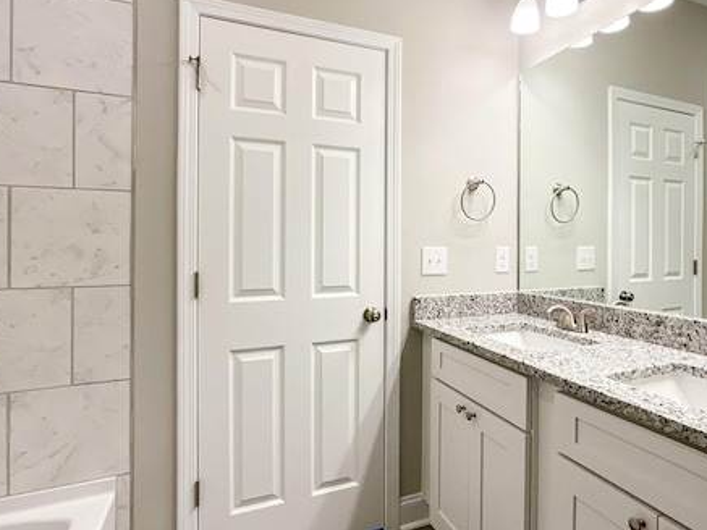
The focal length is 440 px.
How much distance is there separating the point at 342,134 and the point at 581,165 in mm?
1011

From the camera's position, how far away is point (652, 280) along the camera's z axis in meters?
1.40

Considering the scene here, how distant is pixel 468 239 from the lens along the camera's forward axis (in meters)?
1.94

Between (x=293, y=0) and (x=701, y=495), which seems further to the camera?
(x=293, y=0)

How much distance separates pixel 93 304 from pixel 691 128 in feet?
6.57

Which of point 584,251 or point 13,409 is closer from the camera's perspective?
point 13,409

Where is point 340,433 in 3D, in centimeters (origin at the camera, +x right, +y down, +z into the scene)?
(-4, 68, 177)

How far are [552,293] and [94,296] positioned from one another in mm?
1732

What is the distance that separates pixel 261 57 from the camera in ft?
5.46

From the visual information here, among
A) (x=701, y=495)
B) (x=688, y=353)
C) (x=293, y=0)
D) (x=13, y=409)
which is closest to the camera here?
(x=701, y=495)

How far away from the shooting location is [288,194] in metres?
1.69

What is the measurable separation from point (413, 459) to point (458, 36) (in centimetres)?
189

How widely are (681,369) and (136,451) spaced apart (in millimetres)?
1709

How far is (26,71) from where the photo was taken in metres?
1.45

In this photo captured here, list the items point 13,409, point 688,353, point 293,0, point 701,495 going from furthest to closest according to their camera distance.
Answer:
point 293,0
point 13,409
point 688,353
point 701,495

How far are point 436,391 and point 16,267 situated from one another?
142 centimetres

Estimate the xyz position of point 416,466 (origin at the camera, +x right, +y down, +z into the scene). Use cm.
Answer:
(29, 88, 187)

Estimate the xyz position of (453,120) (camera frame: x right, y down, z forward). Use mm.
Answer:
(460, -646, 1915)

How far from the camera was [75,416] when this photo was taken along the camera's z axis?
1.50 m

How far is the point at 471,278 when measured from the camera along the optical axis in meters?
1.95

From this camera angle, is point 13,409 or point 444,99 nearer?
point 13,409

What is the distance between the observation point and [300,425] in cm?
172

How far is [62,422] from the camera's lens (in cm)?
149
